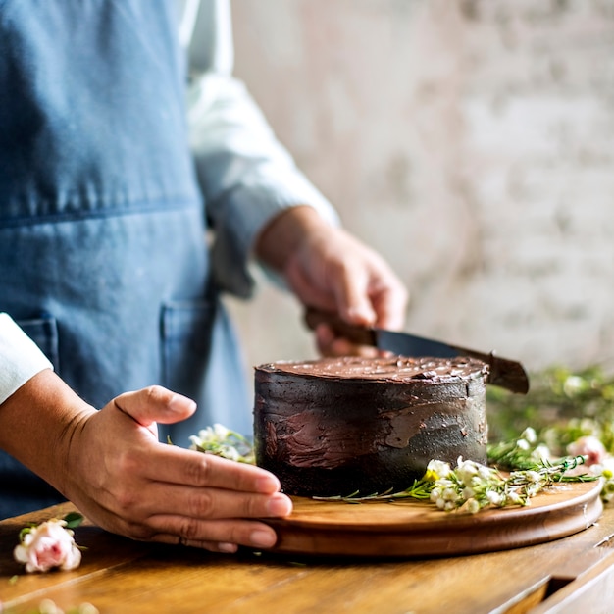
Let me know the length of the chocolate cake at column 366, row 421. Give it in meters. It measures roughly 0.172 m.
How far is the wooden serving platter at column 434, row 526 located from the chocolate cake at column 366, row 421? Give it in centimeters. ~9.8 cm
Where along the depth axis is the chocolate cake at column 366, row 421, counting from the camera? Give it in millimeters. Estimated at 937 mm.
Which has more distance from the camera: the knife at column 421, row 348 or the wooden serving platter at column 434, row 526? The knife lies farther out.
